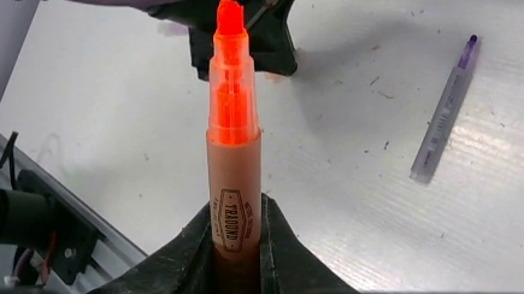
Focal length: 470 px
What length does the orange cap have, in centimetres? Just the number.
2.6

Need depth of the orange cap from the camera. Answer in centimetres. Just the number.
8.8

